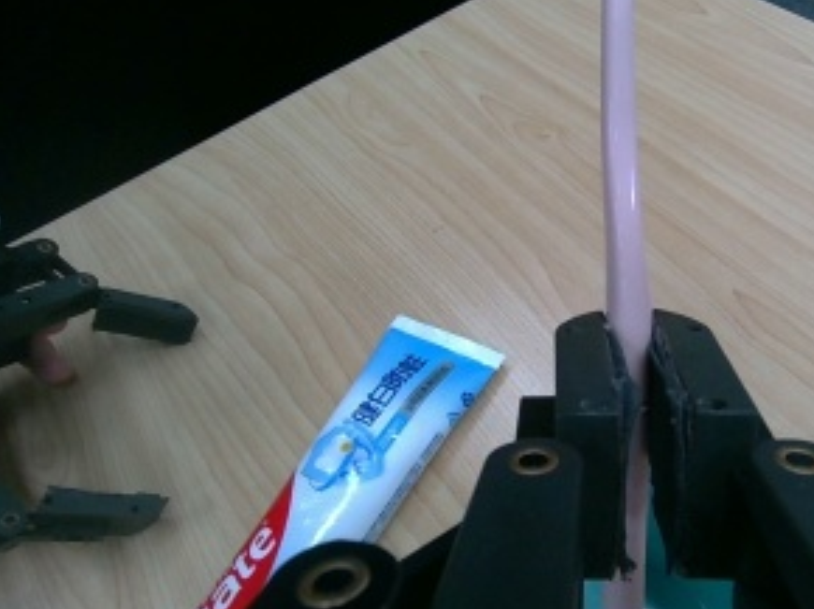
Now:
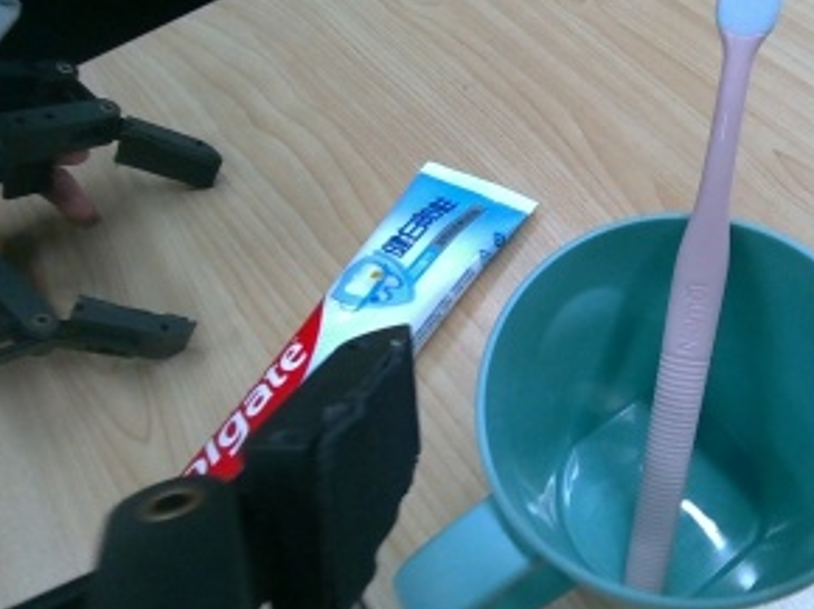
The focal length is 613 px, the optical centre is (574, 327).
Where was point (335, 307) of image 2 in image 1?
[304, 485]
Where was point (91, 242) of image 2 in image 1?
[67, 404]
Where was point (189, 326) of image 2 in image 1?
[161, 503]
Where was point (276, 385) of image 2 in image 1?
[245, 577]
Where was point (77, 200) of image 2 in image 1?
[54, 366]
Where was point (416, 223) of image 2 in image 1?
[386, 386]
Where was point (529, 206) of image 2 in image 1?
[496, 360]
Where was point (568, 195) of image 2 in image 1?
[535, 343]
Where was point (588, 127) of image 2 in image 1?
[553, 271]
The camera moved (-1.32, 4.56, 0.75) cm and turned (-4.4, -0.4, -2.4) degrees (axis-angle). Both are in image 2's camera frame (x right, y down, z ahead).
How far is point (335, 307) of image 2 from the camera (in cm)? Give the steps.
Match in image 1: (304, 485)
Lens distortion: small
With the camera's turn undone = (304, 485) rotated by (4.4, 0.4, 2.4) degrees = (308, 424)
Parallax in y = 424 − 307 = 117 px
Pixels from centre = 424 − 327 = 97 px
Depth = (focal length × move down − pixels from centre × move ahead) / parallax = (613 × 4.56 − 97 × 0.75) / 117 = (2795.28 − 72.75) / 117 = 2722.53 / 117 = 23.3 cm
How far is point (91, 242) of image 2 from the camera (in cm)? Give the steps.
Match in image 1: (67, 404)
Lens distortion: small
With the camera's turn undone = (67, 404) rotated by (4.4, 0.4, 2.4) degrees = (75, 335)
Parallax in y = 335 − 242 = 93 px
Pixels from centre = 335 − 327 = 8 px
Depth = (focal length × move down − pixels from centre × move ahead) / parallax = (613 × 4.56 − 8 × 0.75) / 93 = (2795.28 − 6) / 93 = 2789.28 / 93 = 30.0 cm
